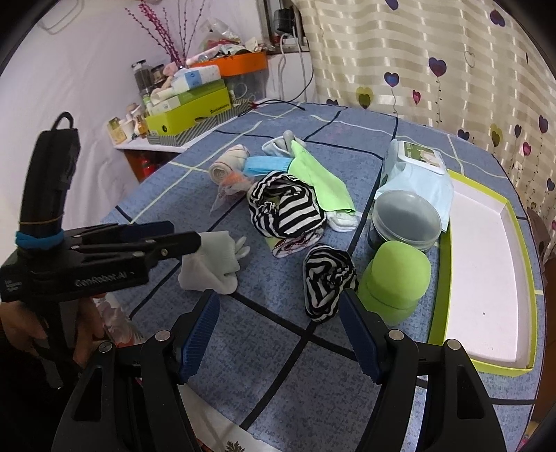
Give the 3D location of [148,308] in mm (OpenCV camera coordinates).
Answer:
(-143, 80, 196)

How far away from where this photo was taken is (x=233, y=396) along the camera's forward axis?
0.136 m

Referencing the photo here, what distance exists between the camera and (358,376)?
0.451ft

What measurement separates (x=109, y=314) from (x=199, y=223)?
0.178 meters

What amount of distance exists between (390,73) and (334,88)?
197 mm

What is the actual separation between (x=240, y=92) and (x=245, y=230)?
690mm

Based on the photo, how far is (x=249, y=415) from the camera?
123 mm

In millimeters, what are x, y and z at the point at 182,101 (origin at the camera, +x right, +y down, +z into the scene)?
(-282, -404, 500)

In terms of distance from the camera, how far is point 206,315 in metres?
0.093

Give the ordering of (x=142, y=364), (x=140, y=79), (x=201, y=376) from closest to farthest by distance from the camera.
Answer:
(x=142, y=364), (x=201, y=376), (x=140, y=79)

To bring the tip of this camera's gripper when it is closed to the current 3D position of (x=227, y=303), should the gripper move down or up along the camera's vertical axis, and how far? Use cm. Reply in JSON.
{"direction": "down", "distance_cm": 2.9}

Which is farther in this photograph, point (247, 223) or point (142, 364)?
point (247, 223)

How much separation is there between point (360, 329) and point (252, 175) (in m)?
0.252

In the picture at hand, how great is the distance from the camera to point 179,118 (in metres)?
0.517

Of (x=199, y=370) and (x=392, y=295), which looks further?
(x=199, y=370)

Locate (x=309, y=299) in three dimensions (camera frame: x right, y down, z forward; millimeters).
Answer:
(28, 55, 180)

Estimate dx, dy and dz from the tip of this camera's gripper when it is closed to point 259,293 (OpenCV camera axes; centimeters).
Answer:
(-1.8, 1.9, 7.2)

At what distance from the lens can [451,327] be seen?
141 mm

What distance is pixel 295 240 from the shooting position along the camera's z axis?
214 mm

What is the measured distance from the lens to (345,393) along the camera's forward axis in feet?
0.424

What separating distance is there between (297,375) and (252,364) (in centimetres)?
3.9

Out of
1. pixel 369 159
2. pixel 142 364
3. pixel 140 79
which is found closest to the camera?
pixel 142 364

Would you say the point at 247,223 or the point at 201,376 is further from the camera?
the point at 247,223

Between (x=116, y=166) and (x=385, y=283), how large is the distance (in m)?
1.247

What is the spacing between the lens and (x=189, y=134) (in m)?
0.518

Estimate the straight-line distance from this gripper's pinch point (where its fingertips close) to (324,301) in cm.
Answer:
5.5

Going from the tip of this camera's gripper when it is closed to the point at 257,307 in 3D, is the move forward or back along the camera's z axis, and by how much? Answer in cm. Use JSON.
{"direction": "forward", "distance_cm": 6.2}
